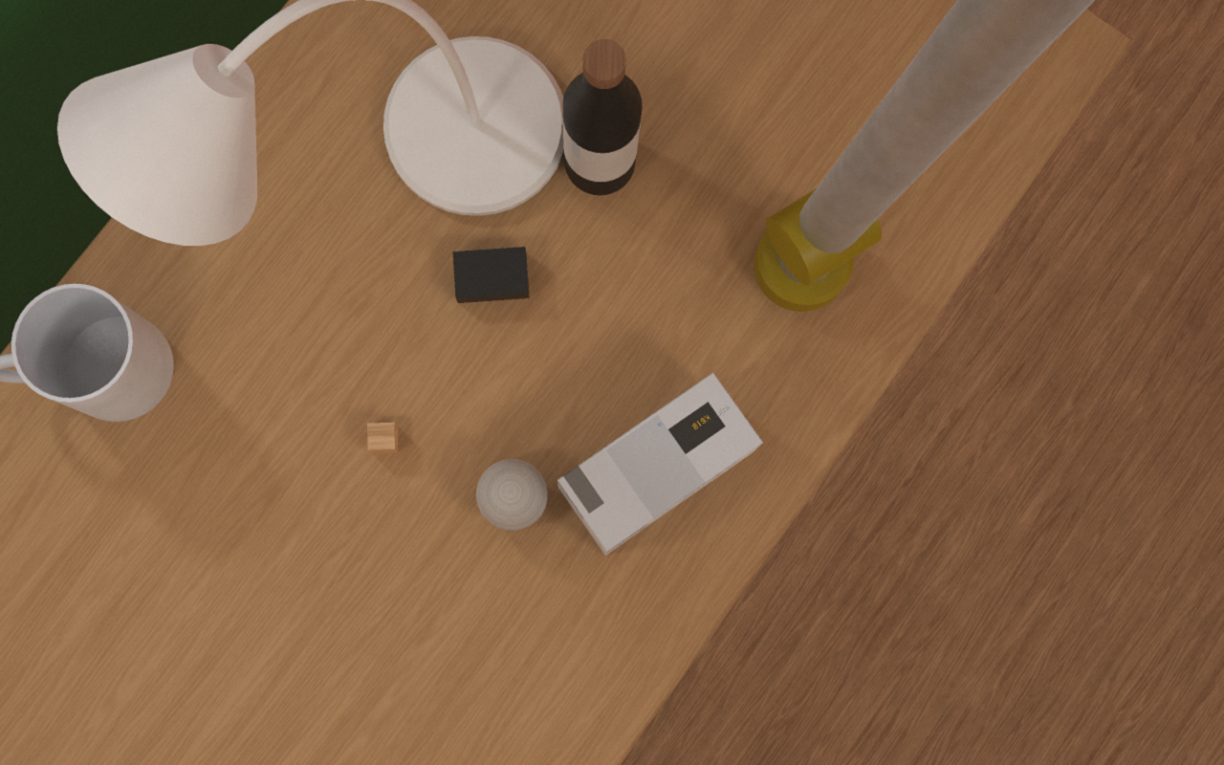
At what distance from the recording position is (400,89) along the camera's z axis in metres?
1.24

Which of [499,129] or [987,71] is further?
[499,129]

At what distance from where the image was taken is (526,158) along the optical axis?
4.039 feet

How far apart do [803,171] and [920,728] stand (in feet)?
3.36

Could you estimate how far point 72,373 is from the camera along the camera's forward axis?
1.21 m

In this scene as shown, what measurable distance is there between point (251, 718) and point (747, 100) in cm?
65.1

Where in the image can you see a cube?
[382,437]

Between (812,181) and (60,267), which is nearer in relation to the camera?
(812,181)

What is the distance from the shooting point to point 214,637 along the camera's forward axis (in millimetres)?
1183

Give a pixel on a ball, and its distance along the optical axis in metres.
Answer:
(512,494), 1.149 metres

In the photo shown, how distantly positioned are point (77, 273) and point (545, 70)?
423 mm

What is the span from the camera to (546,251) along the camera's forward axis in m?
1.24

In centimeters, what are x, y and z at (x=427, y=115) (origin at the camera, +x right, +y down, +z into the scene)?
(-15.3, -22.3, 123.5)

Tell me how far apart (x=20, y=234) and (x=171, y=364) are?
62.3 cm

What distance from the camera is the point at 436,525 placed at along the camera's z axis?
1200 mm

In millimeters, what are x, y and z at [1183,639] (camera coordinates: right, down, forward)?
(783, 352, 2033)

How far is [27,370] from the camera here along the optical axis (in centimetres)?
111.3

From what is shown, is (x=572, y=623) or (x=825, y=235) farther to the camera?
(x=572, y=623)

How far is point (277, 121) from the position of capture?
4.101 feet
